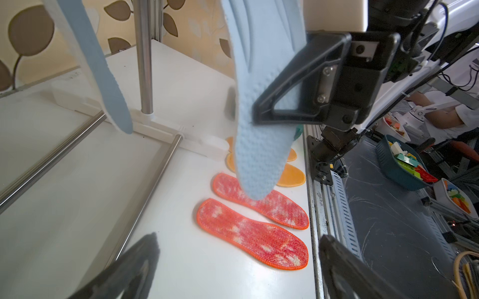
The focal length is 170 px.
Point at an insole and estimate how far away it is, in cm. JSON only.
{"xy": [267, 241], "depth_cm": 33.2}
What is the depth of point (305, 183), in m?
0.482
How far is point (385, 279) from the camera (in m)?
0.373
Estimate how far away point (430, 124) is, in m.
1.076
